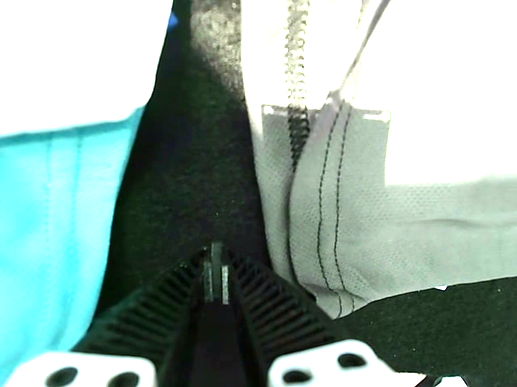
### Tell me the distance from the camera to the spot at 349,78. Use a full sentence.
From the viewpoint of this photo, the spot at 349,78 is 110 millimetres away.

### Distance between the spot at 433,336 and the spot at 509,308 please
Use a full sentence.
Going straight from the spot at 433,336 to the spot at 509,308 covers 41 millimetres.

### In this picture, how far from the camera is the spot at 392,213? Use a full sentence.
The distance between the lens and the spot at 392,213 is 126 millimetres.

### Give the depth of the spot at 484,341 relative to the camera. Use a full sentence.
In this image, the depth of the spot at 484,341 is roughly 200 millimetres.

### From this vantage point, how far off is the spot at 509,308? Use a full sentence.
Looking through the camera, the spot at 509,308 is about 186 millimetres away.

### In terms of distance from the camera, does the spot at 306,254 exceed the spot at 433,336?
no

